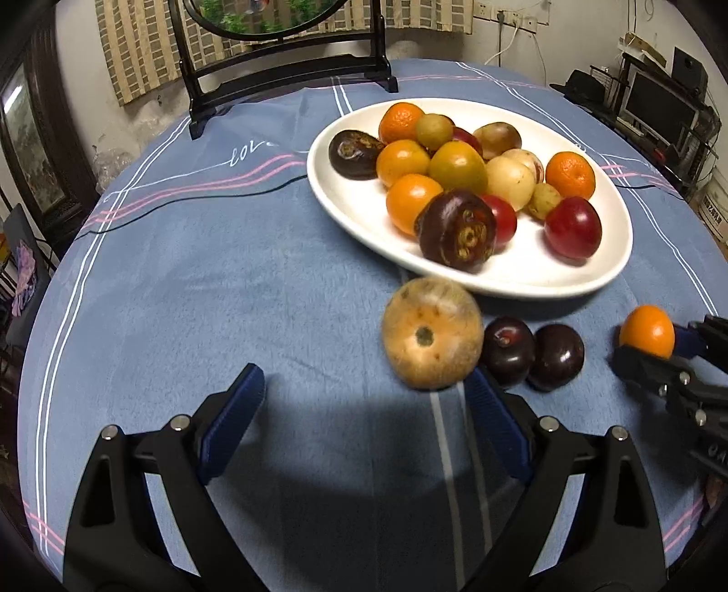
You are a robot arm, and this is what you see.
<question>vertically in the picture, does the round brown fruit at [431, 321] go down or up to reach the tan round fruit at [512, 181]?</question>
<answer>Up.</answer>
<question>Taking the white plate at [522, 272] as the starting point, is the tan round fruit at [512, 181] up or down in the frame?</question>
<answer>Up.</answer>
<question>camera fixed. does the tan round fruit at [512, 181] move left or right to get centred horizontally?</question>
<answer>Left.</answer>
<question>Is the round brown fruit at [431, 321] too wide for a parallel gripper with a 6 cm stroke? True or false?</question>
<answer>False.</answer>
